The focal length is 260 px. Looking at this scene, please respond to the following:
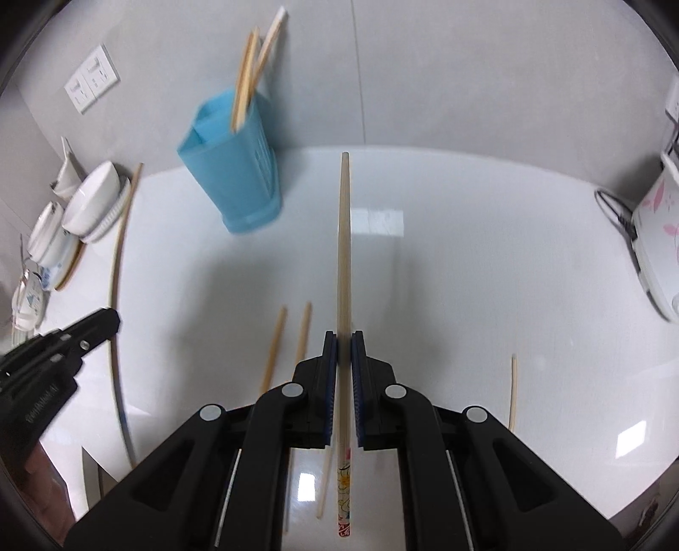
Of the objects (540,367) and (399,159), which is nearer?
(540,367)

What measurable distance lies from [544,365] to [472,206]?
0.210m

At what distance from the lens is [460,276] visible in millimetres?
259

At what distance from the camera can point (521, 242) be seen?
26.8 cm

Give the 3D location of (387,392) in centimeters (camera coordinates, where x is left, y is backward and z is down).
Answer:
(-1.3, -7.5, 3.5)

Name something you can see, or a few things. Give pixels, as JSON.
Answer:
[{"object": "pale flower-patterned chopstick", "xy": [344, 254]}]

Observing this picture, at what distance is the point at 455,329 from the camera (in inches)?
9.24

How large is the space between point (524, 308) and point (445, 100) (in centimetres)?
27.4

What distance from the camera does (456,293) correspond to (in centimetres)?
25.1

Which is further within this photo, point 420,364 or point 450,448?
point 420,364

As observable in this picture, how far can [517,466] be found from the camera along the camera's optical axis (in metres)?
0.043

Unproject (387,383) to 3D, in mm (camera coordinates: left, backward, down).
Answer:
(-15, -84, 35)

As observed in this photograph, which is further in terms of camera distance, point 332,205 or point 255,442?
point 332,205

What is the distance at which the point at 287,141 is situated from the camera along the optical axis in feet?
1.203

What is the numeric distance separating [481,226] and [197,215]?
395 mm

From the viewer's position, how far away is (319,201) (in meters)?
0.326

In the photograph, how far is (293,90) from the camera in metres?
0.282

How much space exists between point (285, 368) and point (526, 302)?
0.260m
